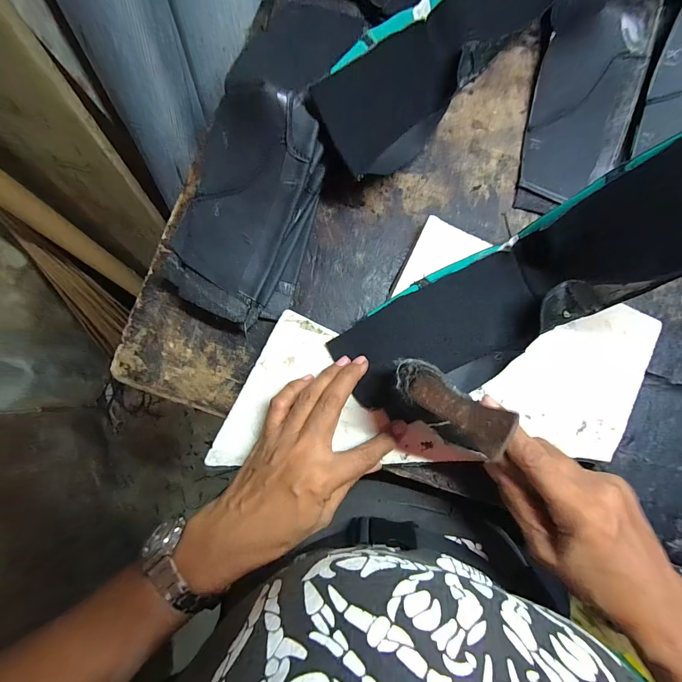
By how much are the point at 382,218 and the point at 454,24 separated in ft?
0.636

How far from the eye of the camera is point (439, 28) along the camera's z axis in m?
0.320

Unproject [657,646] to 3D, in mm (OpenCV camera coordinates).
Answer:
(181, 175, 193)

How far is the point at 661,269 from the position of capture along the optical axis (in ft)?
0.717

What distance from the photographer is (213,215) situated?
0.287 meters

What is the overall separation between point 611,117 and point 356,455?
380 mm

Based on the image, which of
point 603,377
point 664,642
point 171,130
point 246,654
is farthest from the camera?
point 171,130

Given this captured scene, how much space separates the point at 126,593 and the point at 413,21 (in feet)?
1.677

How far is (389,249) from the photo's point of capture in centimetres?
32.5

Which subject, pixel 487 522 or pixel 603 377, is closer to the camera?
pixel 603 377

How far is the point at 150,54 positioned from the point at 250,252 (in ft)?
0.912

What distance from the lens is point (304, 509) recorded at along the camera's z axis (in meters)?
0.219

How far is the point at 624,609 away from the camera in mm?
199

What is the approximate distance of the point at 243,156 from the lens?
276 millimetres

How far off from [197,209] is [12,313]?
74.9 cm

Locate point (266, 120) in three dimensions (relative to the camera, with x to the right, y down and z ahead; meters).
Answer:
(-0.059, -0.173, 0.265)

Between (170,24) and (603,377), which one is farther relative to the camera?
(170,24)

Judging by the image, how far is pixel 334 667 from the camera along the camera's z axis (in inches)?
5.79

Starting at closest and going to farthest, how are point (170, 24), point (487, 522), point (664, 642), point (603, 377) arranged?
point (664, 642) → point (603, 377) → point (487, 522) → point (170, 24)

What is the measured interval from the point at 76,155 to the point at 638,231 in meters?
0.647

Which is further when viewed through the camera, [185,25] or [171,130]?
[171,130]

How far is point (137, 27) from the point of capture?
13.48 inches

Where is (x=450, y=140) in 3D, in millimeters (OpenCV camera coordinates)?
(111, -203, 341)
